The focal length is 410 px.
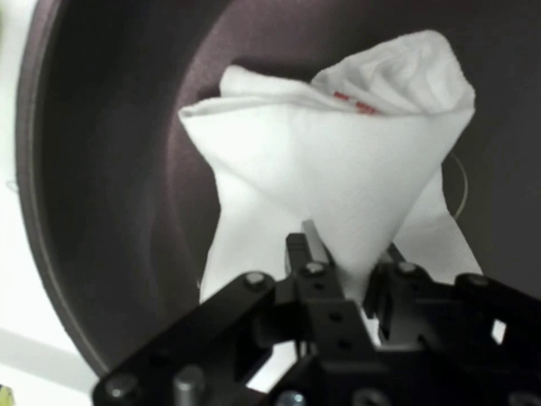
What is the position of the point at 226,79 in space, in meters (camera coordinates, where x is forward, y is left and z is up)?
(0.170, 0.018, 0.051)

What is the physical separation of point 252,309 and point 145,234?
0.104 m

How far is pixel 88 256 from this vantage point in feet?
0.555

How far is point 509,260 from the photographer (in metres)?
0.214

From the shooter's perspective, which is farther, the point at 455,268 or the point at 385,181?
the point at 455,268

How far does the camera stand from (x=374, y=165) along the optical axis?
13.5cm

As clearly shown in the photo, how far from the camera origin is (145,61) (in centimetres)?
16.4

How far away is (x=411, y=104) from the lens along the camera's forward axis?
0.143m

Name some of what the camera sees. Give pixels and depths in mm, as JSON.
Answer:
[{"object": "towel", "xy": [325, 153], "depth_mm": 140}]

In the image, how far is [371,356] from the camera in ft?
0.278

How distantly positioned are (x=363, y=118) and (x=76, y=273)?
12.5cm

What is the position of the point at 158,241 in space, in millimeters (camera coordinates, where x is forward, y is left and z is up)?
(200, 55, -19)

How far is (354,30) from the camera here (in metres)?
0.173

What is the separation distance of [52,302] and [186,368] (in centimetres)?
10.0

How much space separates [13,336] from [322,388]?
0.226 meters

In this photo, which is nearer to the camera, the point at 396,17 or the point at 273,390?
the point at 273,390

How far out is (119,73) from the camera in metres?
0.159

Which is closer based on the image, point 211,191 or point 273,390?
point 273,390
